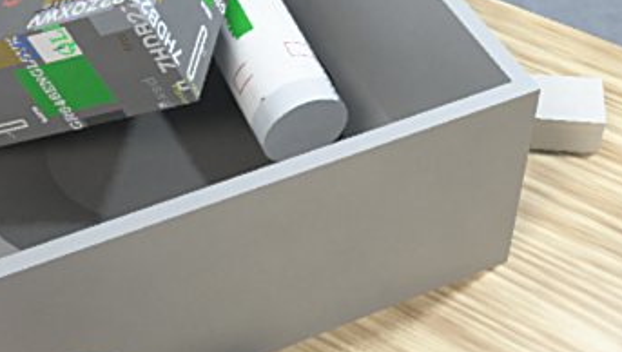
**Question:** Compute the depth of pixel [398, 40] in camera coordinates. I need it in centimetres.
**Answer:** Approximately 59.5 cm

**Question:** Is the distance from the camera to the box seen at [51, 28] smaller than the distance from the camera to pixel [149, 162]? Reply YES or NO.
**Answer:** YES

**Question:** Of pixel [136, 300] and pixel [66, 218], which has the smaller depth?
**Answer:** Pixel [136, 300]

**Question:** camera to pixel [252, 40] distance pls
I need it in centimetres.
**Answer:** Approximately 59.4 cm

